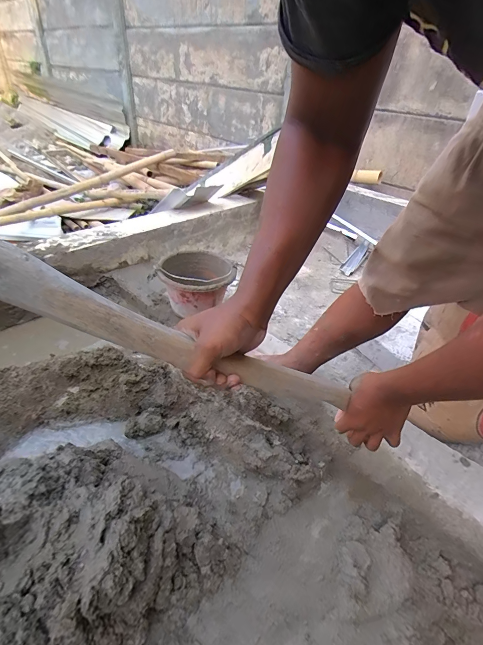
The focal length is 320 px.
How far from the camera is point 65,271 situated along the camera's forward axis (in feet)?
3.538

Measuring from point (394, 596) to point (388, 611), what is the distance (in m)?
0.026

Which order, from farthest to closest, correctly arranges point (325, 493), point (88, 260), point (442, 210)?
point (88, 260) → point (325, 493) → point (442, 210)

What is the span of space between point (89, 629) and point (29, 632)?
3.02 inches

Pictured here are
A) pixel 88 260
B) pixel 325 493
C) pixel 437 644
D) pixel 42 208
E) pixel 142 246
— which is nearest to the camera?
pixel 437 644

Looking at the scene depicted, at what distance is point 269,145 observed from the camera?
148.0cm

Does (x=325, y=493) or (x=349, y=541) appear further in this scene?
(x=325, y=493)

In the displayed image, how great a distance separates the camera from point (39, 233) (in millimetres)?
2193

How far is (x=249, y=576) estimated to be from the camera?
0.607 metres

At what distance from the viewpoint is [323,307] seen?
1.396 m

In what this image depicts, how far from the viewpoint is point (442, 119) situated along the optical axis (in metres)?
1.919

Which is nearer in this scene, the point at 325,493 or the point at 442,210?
the point at 442,210

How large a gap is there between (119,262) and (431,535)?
48.55 inches

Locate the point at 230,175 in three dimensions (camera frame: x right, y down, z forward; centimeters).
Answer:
(-5.6, -76.1, 164.1)

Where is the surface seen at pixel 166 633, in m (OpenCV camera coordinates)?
(-0.125, 0.517, 0.525)

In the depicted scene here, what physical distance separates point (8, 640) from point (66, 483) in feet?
0.641

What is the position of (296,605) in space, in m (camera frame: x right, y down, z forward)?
(0.100, 0.516, 0.576)

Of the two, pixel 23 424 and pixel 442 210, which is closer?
pixel 442 210

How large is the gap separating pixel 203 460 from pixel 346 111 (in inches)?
28.81

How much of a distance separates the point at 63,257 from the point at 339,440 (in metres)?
1.030

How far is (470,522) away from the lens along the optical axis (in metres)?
0.620

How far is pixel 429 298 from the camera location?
21.34 inches

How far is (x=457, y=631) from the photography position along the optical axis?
1.771 feet
